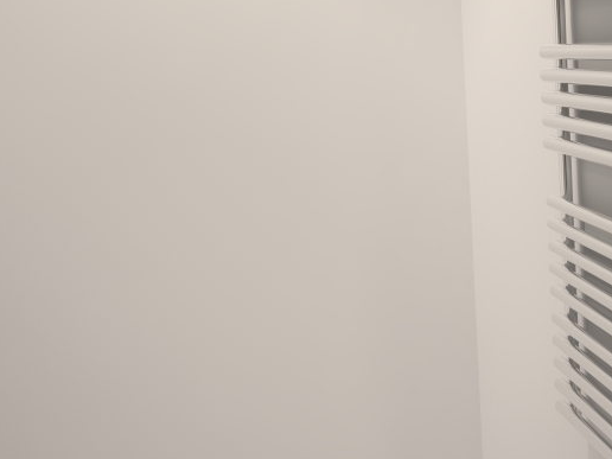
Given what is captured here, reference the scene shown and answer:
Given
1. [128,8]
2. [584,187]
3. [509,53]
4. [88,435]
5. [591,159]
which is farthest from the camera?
[88,435]

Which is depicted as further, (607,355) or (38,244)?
(38,244)

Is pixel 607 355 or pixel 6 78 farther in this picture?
pixel 6 78

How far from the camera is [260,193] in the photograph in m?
2.21

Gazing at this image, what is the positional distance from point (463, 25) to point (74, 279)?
0.96 meters

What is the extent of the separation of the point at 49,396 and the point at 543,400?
1008 mm

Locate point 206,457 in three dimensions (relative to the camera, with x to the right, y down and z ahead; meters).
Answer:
(-0.20, 0.47, 2.30)

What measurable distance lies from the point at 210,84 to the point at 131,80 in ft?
0.52

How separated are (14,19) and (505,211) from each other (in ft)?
3.41

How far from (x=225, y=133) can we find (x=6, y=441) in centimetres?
76

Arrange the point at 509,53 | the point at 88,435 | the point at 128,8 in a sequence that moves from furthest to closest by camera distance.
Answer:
the point at 88,435
the point at 128,8
the point at 509,53

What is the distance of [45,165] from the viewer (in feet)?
7.09

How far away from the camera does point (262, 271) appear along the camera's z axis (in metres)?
2.24

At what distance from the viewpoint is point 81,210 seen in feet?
7.16

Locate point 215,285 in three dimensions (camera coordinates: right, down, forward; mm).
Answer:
(-187, 113, 2235)

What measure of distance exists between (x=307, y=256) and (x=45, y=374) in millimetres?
578

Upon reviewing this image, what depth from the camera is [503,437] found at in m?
2.17

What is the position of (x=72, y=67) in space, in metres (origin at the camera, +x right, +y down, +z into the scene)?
(-0.47, -0.33, 2.13)

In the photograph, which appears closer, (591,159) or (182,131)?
(591,159)

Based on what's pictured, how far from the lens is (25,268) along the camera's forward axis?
219 centimetres

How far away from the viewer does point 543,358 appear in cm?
184

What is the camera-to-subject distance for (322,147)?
2.21m

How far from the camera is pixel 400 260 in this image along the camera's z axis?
227 centimetres
